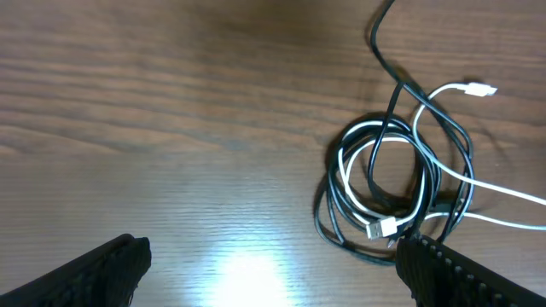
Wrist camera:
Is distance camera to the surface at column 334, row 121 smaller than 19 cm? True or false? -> false
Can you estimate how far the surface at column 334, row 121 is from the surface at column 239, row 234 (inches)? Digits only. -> 5.2
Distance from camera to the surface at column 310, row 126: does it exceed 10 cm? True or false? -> true
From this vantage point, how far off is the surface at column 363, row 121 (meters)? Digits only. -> 0.245
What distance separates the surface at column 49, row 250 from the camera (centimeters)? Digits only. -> 22.6
